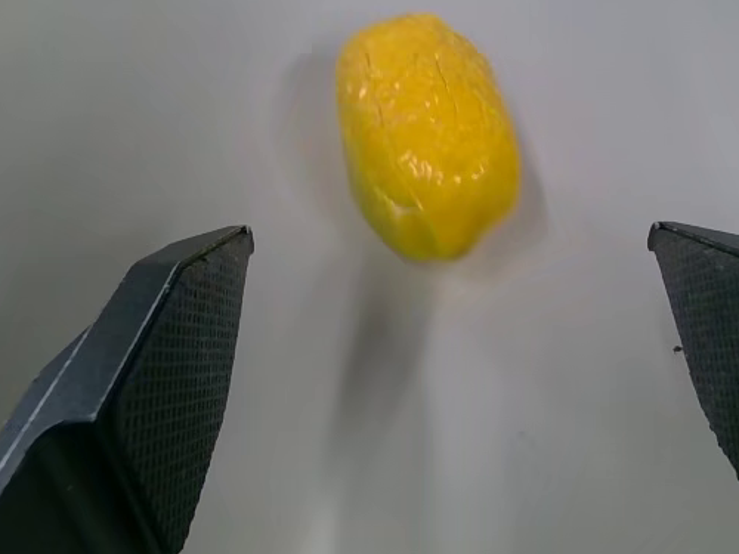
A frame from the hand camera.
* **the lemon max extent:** 7.0 centimetres
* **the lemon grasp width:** 4.5 centimetres
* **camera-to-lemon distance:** 14.5 centimetres
